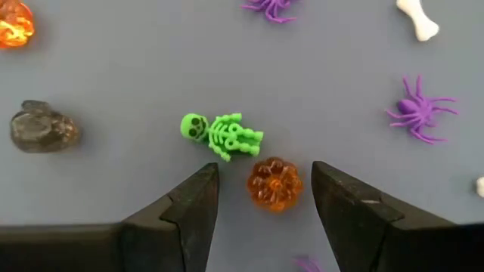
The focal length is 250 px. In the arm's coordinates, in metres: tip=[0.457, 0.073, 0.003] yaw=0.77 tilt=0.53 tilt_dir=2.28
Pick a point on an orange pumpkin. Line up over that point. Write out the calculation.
Orange pumpkin: at (275, 182)
Spot straight below the gripper: (265, 178)
Offset right in the image: about 0.004 m
Offset up in the image: about -0.002 m
Image right, in the arm's axes = (cos(yaw), sin(yaw)) = (cos(0.77), sin(0.77)) = (0.718, 0.696)
Image up, in the arm's axes = (-sin(yaw), cos(yaw)) = (-0.696, 0.718)
Move = offset right * image right + offset up * image up = 0.004 * (0.718, 0.696) + (-0.002) * (-0.696, 0.718) = (0.004, 0.001) m
Goal = tip + move = (0.457, 0.073) + (0.004, 0.001) = (0.461, 0.074) m
Distance to move = sqrt(0.004^2 + 0.001^2) = 0.004 m
Lined up to begin with (within 0.02 m)? 0.004 < 0.02, so yes
